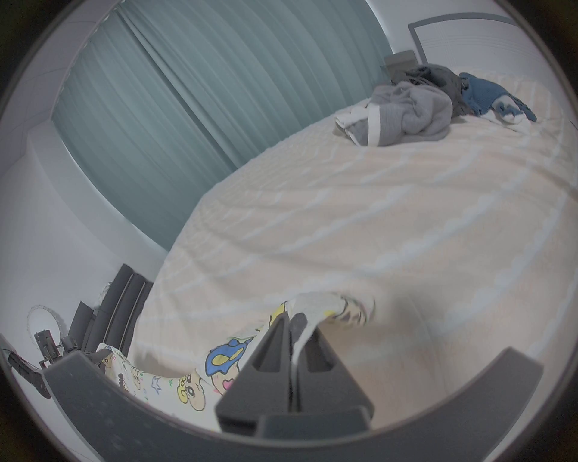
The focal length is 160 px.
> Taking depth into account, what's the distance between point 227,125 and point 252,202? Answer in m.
1.032 meters
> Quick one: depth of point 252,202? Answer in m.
0.406 meters or so.
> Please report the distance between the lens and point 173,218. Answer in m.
I'd estimate 1.527 meters.
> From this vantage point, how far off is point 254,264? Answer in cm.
Roughly 23.6 centimeters.
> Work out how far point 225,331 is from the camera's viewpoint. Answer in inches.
I'd say 7.0 inches.
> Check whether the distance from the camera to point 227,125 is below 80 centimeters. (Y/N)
N
